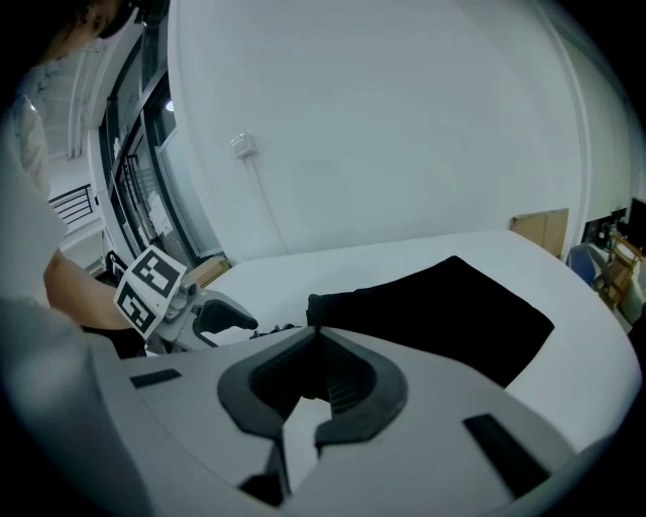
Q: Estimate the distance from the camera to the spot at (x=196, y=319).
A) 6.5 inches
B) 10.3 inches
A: A
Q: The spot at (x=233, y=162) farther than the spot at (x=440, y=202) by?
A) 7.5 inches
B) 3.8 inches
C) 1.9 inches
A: B
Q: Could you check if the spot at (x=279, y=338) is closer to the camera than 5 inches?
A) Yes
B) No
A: A
